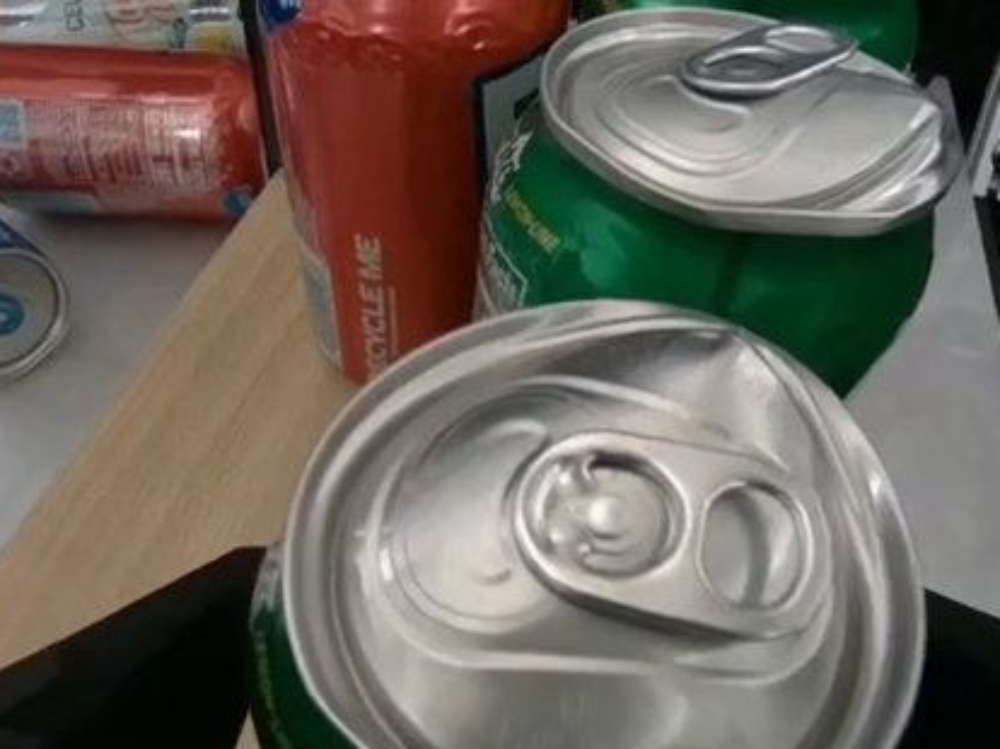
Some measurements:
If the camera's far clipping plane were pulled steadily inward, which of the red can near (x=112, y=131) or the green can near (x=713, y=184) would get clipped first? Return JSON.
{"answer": "the red can"}

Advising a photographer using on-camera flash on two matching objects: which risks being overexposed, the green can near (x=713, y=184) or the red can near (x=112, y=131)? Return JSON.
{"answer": "the green can"}

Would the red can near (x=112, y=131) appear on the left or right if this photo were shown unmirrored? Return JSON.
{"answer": "left"}

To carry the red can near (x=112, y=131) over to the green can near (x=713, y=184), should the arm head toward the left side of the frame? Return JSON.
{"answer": "no"}

